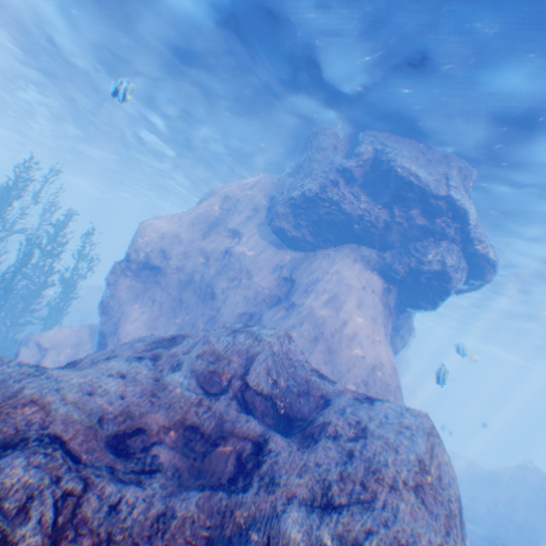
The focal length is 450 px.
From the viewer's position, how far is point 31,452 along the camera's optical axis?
425 centimetres

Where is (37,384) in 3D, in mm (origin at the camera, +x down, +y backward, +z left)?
(1126, -5079, 2484)

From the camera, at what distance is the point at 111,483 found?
4.46 meters

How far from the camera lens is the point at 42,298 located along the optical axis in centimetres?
2994

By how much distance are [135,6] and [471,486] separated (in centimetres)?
3011

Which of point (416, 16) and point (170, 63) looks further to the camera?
point (170, 63)

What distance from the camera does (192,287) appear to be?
578 inches

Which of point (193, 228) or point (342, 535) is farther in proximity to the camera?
point (193, 228)

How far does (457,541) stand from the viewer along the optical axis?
5575mm

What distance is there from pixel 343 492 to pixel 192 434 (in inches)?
76.8

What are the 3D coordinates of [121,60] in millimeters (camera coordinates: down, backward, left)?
(-8478, -17009, 6027)

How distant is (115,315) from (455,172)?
37.7 feet

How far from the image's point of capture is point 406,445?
5626mm

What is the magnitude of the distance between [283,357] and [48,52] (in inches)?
750

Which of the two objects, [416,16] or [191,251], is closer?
[416,16]

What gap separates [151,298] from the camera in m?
14.8

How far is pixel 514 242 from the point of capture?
63.4ft

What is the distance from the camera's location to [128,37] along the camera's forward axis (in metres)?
14.8

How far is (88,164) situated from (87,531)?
45.5m

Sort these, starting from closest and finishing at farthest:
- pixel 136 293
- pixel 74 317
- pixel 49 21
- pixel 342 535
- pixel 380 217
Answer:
pixel 342 535, pixel 380 217, pixel 136 293, pixel 49 21, pixel 74 317

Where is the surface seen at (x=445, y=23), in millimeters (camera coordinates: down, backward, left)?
(-5262, -8613, -3644)

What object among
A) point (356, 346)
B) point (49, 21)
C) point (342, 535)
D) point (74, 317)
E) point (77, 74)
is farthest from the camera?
point (74, 317)

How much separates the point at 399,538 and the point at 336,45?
10.4m
